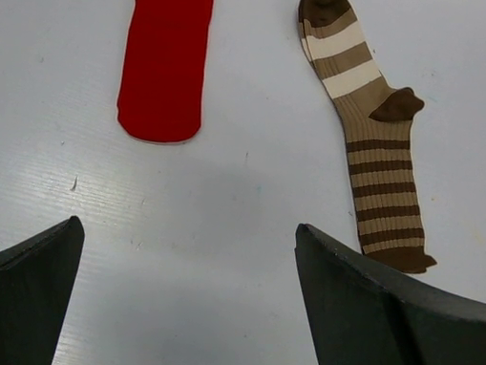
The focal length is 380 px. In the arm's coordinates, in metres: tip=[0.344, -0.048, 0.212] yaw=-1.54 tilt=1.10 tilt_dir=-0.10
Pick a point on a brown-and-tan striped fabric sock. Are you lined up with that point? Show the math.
Brown-and-tan striped fabric sock: pixel (377, 112)
Where the gripper would land, going straight down: (143, 248)
Offset right in the image ≈ 0.245 m
Offset up in the image ≈ 0.150 m
Image right, in the arm's axes = (cos(yaw), sin(yaw)) = (cos(-1.54), sin(-1.54)) = (0.031, -1.000)
Image up, in the arm's axes = (-sin(yaw), cos(yaw)) = (1.000, 0.031)
Move = offset right × image right + offset up × image up = 0.245 × (0.031, -1.000) + 0.150 × (1.000, 0.031) = (0.158, -0.240) m
Goal = tip + move = (0.344, -0.048) + (0.158, -0.240) = (0.502, -0.288) m
Length of the move = √(0.158² + (-0.240)²) = 0.287 m
Lined up (within 0.02 m)? 0.287 ≥ 0.02, so no
